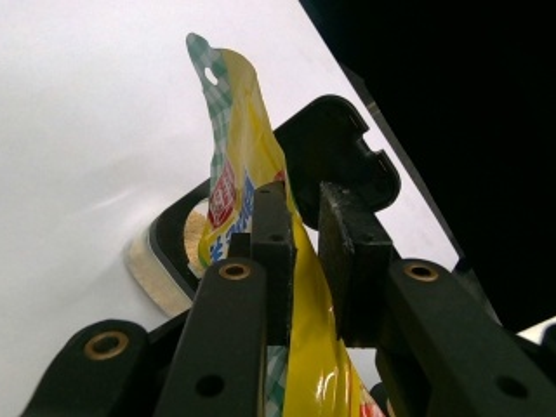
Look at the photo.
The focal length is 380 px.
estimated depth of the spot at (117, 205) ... 10.8 in.
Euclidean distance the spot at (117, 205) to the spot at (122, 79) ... 4.3 in.
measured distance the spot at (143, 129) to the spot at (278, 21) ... 8.9 in.
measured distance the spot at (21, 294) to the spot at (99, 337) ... 8.5 in.
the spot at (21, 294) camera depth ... 8.9 in.
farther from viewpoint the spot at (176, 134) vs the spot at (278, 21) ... The spot at (278, 21).
